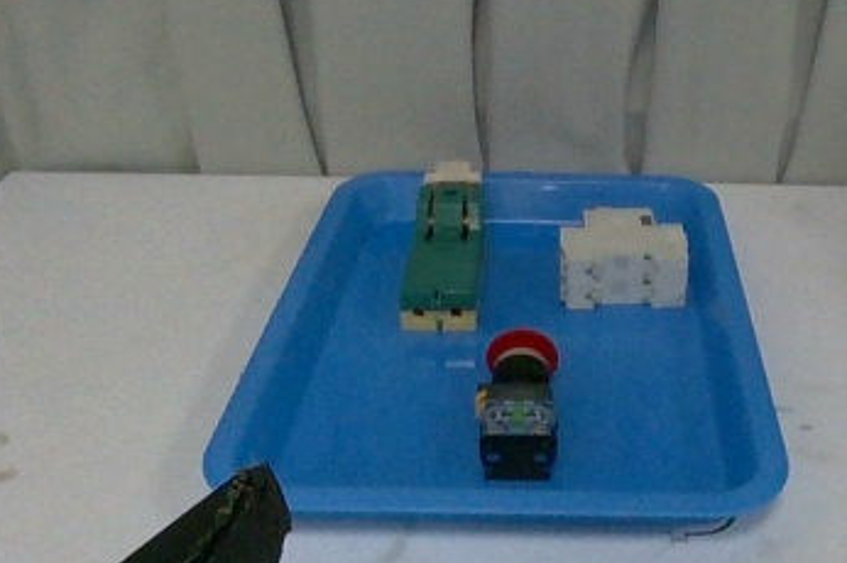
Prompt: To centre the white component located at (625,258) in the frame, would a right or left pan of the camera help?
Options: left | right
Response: right

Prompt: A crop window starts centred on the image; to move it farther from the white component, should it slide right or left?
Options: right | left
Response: left

